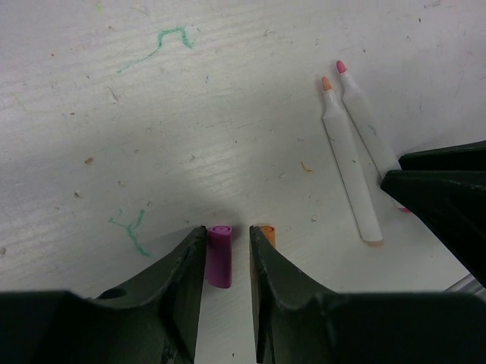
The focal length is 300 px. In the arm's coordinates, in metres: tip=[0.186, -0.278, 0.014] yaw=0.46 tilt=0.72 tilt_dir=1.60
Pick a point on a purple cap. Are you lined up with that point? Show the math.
Purple cap: at (218, 250)
Spot straight below the gripper: (230, 231)
Offset right in the image ≈ -0.006 m
Offset up in the image ≈ -0.008 m
Image right, in the arm's axes = (cos(yaw), sin(yaw)) = (cos(0.46), sin(0.46)) = (0.896, 0.444)
Image up, in the arm's axes = (-sin(yaw), cos(yaw)) = (-0.444, 0.896)
Move = offset right · image right + offset up · image up = -0.006 · (0.896, 0.444) + (-0.008) · (-0.444, 0.896) = (-0.002, -0.010) m
New position = tip + move = (0.186, -0.278) + (-0.002, -0.010) = (0.184, -0.288) m
Distance to move = √((-0.002)² + (-0.010)²) = 0.010 m
Lined up (within 0.02 m)? 0.010 < 0.02, so yes
